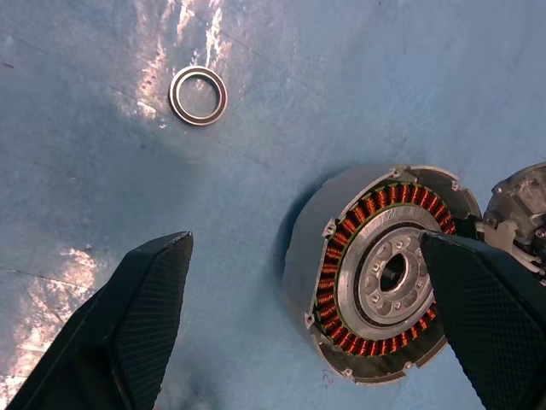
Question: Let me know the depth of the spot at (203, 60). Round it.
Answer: 5in

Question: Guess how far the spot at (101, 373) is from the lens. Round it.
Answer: 2in

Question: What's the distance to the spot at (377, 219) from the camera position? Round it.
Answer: 6in

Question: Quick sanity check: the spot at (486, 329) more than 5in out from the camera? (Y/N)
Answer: N

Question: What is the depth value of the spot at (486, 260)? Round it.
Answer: 3in

